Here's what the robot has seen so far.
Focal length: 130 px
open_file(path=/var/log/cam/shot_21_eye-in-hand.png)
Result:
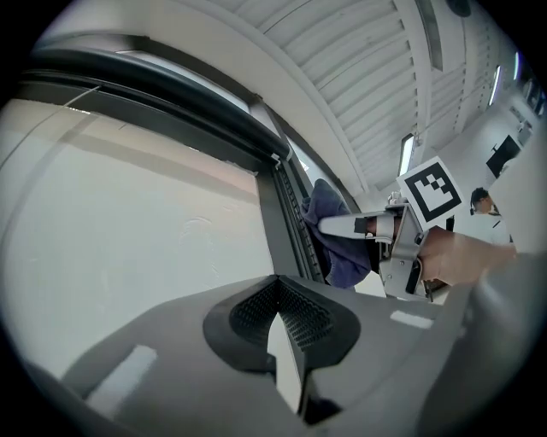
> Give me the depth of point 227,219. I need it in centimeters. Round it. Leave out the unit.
21
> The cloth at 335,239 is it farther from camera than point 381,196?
no
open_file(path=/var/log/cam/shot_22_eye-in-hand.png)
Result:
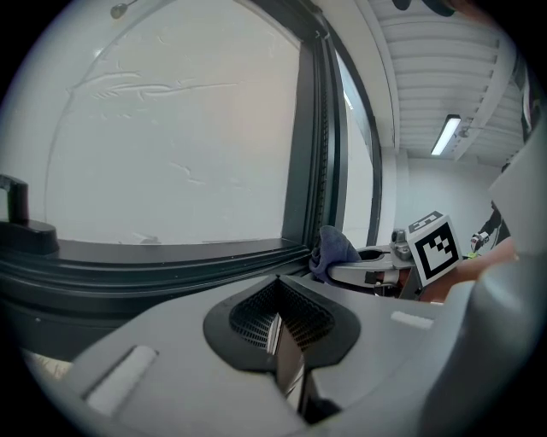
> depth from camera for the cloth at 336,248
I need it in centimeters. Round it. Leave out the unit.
18
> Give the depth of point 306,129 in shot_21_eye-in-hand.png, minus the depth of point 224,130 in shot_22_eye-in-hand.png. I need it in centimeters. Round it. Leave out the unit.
93
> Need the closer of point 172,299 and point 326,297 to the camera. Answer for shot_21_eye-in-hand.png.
point 326,297
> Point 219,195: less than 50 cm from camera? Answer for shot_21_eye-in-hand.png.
yes
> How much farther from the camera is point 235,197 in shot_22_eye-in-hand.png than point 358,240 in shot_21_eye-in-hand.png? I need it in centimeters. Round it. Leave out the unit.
4
